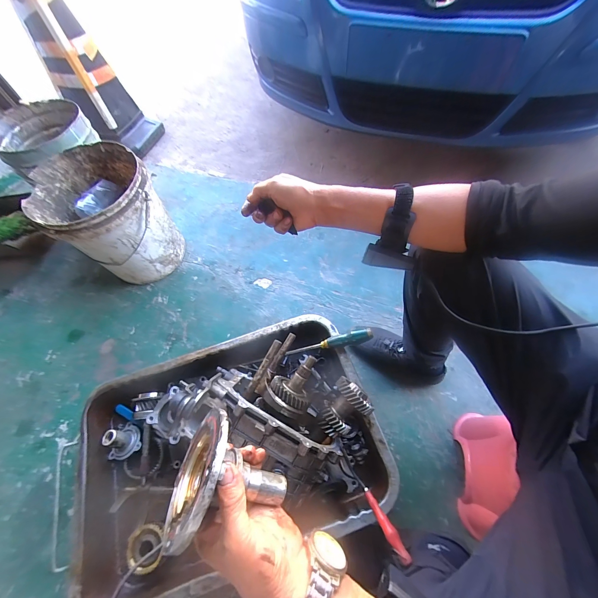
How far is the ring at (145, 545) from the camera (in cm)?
56.5
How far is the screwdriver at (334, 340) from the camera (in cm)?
67.3
